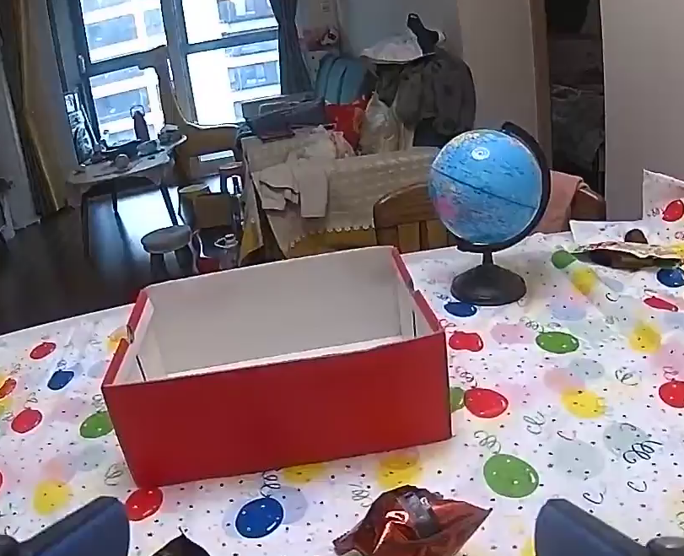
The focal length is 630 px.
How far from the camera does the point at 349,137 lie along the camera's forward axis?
264.6 centimetres

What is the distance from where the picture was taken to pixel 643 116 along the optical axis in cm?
125.4

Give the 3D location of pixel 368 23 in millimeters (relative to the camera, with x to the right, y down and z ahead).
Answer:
(164, -1611, 3737)

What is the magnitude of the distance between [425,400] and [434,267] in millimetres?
399

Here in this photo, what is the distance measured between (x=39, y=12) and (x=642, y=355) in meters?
5.300

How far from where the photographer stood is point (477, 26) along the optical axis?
2252mm

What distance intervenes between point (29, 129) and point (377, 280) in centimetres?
479.5

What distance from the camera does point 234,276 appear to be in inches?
26.31

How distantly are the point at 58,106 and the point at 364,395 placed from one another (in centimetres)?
513.5

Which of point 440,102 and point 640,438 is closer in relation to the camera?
point 640,438

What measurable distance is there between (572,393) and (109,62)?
5191mm

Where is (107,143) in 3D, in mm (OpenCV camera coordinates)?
(-1882, -1131, 4785)

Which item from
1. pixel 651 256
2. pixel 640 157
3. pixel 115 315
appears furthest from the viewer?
pixel 640 157

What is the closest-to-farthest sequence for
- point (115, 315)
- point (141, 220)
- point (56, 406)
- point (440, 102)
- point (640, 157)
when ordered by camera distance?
point (56, 406)
point (115, 315)
point (640, 157)
point (440, 102)
point (141, 220)

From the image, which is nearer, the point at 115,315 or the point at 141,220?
the point at 115,315

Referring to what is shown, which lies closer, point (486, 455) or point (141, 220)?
point (486, 455)

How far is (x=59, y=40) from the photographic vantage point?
4645 mm

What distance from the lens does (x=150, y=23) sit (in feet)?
15.728

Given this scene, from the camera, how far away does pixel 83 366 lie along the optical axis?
736 millimetres

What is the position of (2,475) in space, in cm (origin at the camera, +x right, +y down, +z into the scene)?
(-34.2, 18.8, 54.0)

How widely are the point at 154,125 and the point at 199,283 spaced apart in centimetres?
460.3

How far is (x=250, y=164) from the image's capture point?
9.376ft

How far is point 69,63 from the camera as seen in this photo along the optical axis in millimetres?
4748
